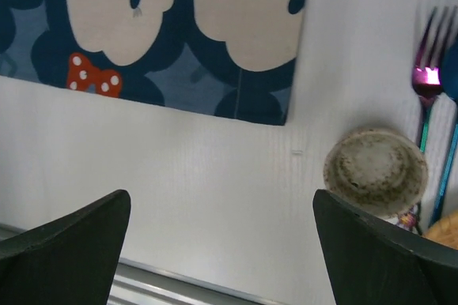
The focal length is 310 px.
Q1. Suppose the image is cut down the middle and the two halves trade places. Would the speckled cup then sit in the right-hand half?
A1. No.

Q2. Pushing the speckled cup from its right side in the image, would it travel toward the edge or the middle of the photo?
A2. The middle.

